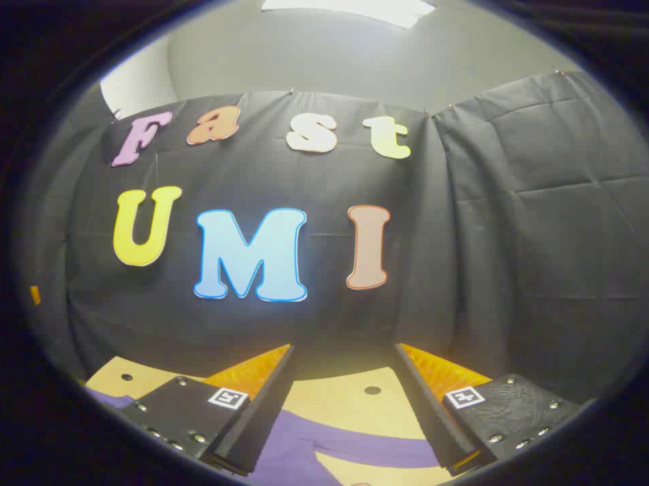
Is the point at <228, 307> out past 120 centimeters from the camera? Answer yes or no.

No.

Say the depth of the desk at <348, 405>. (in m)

0.484 meters, roughly.

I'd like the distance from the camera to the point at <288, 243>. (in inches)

Somewhere near 27.2 inches.

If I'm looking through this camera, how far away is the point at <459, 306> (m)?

Close to 0.748 meters.

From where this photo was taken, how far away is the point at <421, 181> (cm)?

88.7 centimeters from the camera.

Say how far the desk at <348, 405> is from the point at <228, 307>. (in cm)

About 51.8 centimeters apart.

